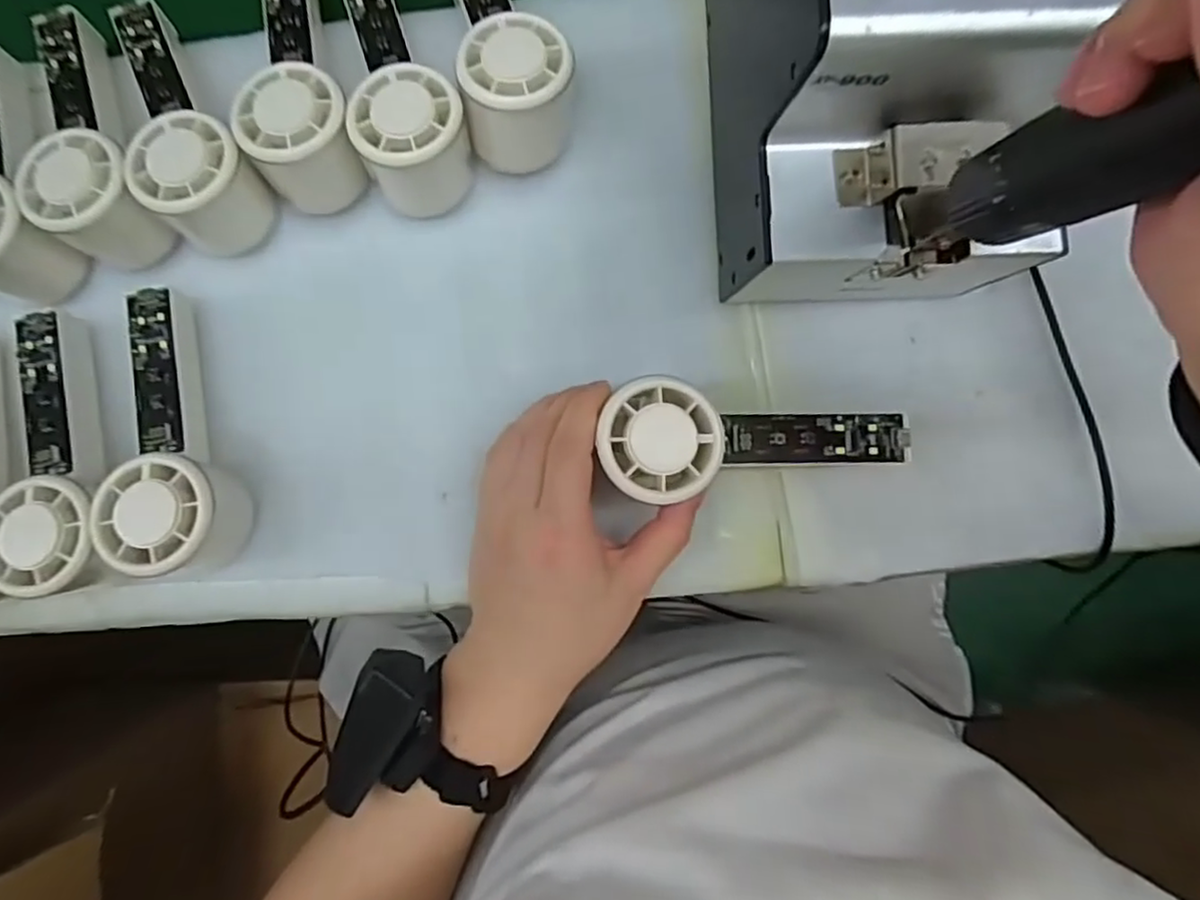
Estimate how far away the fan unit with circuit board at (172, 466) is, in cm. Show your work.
Endpoints: (137, 290), (178, 572)
True span ≈ 15.2 cm
Span in the image = √((178 − 137)² + (572 − 290)²) = 285 px
Focal length ≈ 650 px
Depth = focal length × true span / span in the image = 650 × 15.2 / 285 = 34.7 cm
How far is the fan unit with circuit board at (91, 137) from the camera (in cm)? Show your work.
Endpoints: (33, 16), (129, 270)
True span ≈ 15.0 cm
Span in the image = √((129 − 33)² + (270 − 16)²) = 272 px
Depth = focal length × true span / span in the image = 650 × 15.0 / 272 = 35.8 cm
